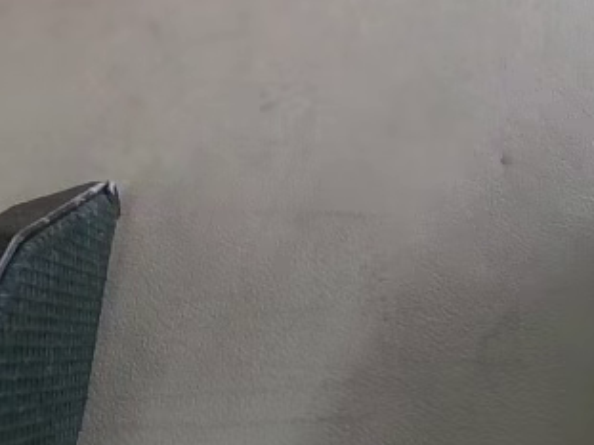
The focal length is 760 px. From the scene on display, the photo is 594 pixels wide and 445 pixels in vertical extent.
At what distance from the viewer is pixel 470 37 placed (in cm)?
11.9

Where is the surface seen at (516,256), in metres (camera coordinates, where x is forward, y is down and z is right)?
(0.100, 0.004, 0.029)

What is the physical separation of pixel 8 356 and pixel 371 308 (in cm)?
4.5

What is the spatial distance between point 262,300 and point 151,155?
0.095 ft

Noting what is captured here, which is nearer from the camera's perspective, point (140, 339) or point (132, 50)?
point (140, 339)

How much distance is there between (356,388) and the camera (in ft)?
0.304

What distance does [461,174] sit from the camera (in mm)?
106

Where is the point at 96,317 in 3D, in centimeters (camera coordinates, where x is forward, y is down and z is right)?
(9.7, 1.2, -2.5)

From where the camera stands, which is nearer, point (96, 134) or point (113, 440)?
point (113, 440)

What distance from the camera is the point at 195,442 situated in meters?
0.091

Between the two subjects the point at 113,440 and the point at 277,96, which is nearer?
the point at 113,440

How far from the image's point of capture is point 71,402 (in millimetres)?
83

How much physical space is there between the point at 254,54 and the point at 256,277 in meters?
0.039

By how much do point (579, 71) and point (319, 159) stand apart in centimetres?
4.3

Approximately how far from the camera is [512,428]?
0.089m

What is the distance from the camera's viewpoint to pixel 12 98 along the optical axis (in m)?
0.118

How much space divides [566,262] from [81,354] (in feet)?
0.203

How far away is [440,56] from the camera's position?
0.385 ft

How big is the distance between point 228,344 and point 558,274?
0.043 meters

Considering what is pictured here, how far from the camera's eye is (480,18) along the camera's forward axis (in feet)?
0.398

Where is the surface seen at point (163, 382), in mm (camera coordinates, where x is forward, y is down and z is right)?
(94, 19, -16)
